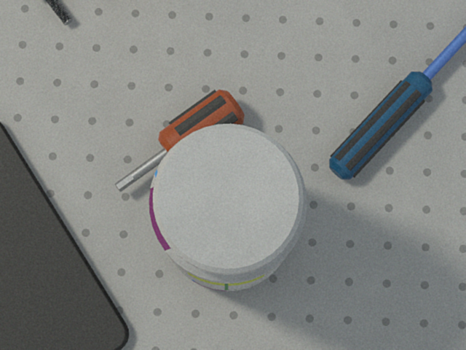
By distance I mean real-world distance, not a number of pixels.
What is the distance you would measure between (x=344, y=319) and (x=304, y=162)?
0.284 ft

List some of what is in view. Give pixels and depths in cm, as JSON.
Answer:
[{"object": "jar", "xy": [228, 205], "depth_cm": 51.6}]

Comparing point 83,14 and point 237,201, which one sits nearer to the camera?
point 237,201

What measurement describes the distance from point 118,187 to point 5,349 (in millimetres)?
103

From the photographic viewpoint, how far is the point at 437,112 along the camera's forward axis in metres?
0.66

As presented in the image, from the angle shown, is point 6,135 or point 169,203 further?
point 6,135

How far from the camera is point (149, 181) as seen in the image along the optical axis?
2.154 feet

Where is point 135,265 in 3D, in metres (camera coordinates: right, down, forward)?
(-0.052, 0.048, 0.651)

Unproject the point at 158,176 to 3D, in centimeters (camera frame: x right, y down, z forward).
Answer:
(-3.2, 0.1, 51.9)

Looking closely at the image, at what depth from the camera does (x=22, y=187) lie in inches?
25.49

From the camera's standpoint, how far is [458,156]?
0.66 meters

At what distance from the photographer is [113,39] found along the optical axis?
66.7 centimetres

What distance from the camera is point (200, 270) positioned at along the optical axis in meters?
0.53

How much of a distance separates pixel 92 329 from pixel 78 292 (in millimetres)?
21

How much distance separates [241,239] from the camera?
1.688ft

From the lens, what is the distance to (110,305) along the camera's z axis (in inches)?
25.18

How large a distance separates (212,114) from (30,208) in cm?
11.0
